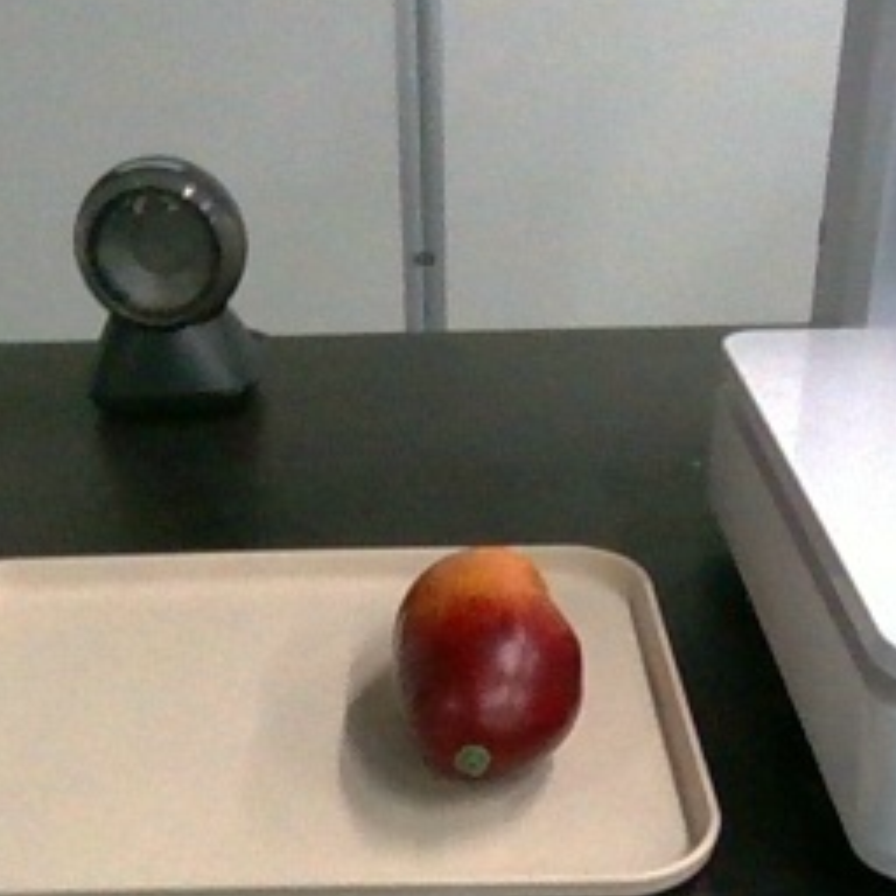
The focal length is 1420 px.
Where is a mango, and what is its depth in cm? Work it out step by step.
Location: (491, 663)
Edges: (399, 687), (578, 638)
Span in pixels = √((578 - 399)² + (687 - 638)²) = 186 px
Real span ≈ 6.2 cm
Distance from the camera = focal length · real span / span in pixels = 1420 · 6.2 / 186 = 47.3 cm
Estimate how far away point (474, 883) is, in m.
0.426
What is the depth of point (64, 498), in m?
0.695
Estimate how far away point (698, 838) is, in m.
0.444
